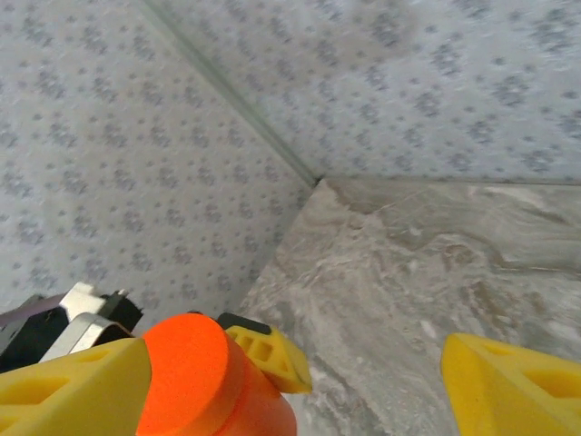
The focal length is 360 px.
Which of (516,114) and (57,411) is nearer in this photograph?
(57,411)

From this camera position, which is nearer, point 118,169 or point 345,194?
point 118,169

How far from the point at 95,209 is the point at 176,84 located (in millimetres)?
306

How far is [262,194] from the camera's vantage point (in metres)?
0.901

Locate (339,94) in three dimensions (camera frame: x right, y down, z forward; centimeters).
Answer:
(8.3, -21.9, 62.4)

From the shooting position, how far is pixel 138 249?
74.2cm

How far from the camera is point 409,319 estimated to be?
20.63 inches

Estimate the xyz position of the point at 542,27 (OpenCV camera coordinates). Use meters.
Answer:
(0.256, -0.195, 0.358)

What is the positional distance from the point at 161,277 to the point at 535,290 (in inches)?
26.83

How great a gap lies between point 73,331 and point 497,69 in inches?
19.35

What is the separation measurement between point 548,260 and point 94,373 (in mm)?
527

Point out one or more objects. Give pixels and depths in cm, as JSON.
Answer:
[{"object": "cap", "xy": [187, 373], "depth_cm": 13.7}]

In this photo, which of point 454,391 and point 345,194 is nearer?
point 454,391

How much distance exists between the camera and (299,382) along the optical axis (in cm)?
18.8

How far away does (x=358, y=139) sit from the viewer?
27.86 inches

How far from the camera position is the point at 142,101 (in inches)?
28.17

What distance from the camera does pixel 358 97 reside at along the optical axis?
604 mm

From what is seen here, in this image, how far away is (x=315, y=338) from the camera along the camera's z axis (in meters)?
0.618
